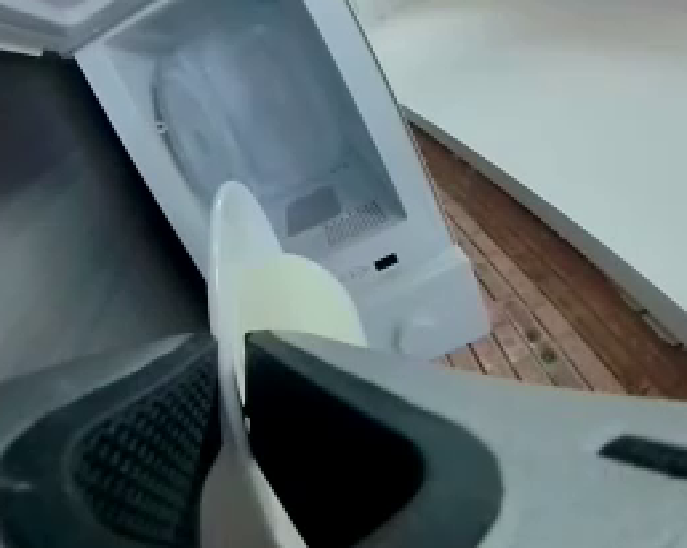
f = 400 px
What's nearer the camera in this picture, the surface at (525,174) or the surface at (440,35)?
the surface at (525,174)
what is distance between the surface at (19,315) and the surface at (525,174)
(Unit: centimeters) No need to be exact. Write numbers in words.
one hundred thirty-seven centimetres
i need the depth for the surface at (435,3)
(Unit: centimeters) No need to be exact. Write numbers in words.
three hundred eighty-four centimetres
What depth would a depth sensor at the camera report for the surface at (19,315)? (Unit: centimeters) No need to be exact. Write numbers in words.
eighteen centimetres
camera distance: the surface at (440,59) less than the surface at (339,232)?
nope
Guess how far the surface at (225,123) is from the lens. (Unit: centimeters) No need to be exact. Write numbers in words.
fifty-six centimetres
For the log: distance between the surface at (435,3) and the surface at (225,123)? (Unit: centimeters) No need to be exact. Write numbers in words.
four hundred thirty-nine centimetres
